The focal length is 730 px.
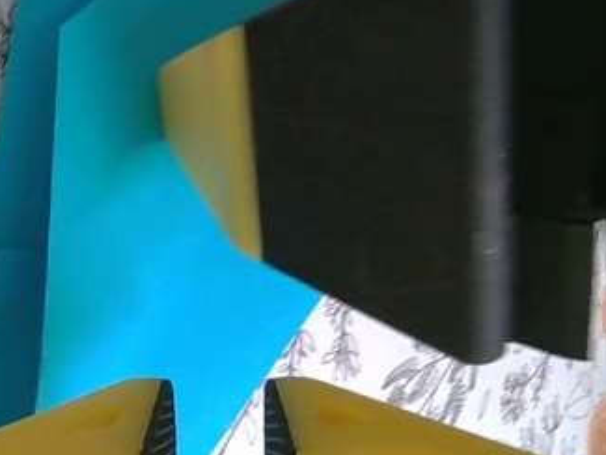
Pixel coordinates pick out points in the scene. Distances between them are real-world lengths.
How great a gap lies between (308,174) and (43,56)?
0.193 feet

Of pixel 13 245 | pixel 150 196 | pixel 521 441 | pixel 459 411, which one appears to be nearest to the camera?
pixel 13 245

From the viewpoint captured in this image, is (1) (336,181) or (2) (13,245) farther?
(2) (13,245)

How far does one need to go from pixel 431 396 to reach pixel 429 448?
0.159m

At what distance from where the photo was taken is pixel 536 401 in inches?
11.07

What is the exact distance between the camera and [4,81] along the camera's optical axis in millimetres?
122

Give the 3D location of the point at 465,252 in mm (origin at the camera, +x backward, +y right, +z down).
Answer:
(-96, 20, 3)

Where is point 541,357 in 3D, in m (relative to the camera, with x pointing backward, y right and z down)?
(-0.286, 0.086, 0.046)

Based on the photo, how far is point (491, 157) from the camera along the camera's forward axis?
91mm

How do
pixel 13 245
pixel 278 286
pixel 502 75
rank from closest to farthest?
pixel 502 75 → pixel 13 245 → pixel 278 286

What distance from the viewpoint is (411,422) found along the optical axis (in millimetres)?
80

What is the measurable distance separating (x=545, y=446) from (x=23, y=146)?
23.3 centimetres

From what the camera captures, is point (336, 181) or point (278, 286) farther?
point (278, 286)

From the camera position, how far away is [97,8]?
132 millimetres

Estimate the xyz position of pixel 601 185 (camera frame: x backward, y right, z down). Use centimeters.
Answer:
(-9.6, 3.7, -0.6)

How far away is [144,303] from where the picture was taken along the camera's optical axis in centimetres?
14.5

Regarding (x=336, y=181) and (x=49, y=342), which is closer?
(x=336, y=181)

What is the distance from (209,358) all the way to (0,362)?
4.8cm

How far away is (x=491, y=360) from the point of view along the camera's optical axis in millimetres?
101

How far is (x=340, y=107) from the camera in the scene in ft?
0.318

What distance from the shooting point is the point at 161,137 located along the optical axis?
0.144 m

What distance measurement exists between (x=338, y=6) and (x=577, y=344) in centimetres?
5.5

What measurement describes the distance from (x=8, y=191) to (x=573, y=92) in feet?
0.297
